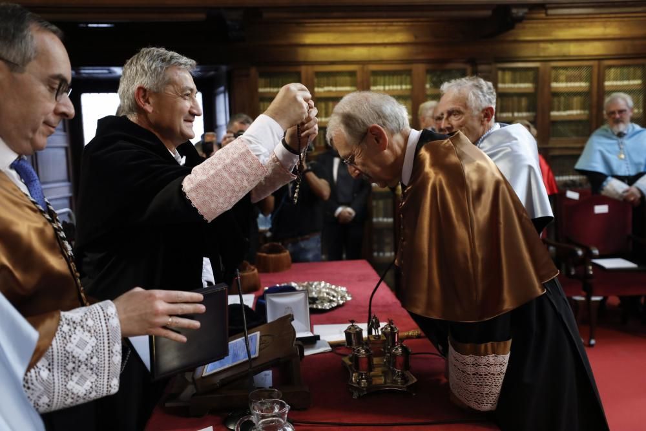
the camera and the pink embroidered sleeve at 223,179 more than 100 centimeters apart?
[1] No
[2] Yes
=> 2
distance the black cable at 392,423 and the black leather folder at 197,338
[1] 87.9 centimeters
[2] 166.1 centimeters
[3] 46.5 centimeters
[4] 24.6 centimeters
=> 3
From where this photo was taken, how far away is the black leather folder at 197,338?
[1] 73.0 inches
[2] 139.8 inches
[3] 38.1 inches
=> 1
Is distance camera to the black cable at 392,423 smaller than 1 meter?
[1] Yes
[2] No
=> 2
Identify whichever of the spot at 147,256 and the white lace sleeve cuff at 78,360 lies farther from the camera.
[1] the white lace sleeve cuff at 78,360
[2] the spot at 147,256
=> 2
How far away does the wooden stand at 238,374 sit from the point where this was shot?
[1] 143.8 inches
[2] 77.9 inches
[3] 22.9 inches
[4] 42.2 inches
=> 2
